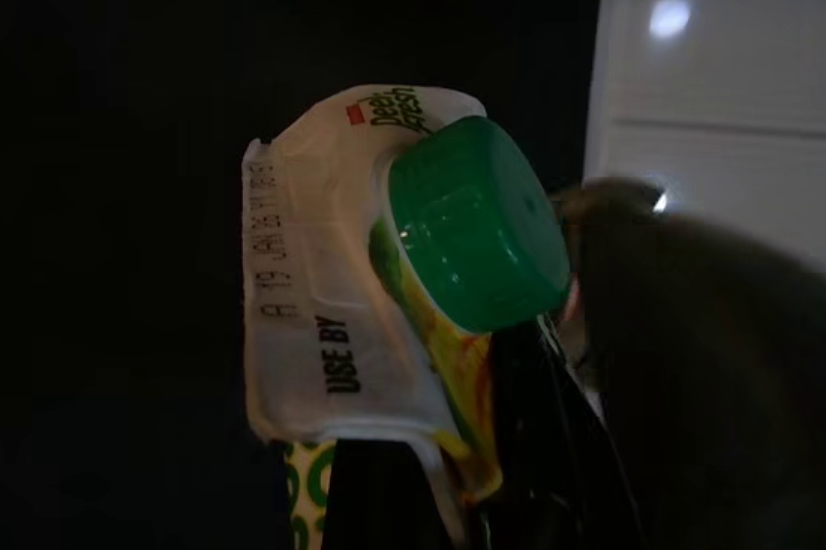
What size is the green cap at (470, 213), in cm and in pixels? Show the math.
Real span ≈ 2.4 cm
Edges: (431, 136), (523, 319)
Apparent span = √((523 − 431)² + (319 − 136)²) = 205 px
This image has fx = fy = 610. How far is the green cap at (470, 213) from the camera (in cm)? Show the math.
Depth = focal length × real span / apparent span = 610 × 2.4 / 205 = 7.1 cm
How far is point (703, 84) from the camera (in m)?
0.590
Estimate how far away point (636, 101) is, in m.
0.589
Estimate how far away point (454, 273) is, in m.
0.067
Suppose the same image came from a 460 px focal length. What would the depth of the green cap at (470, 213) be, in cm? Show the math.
Depth = focal length × real span / apparent span = 460 × 2.4 / 205 = 5.4 cm
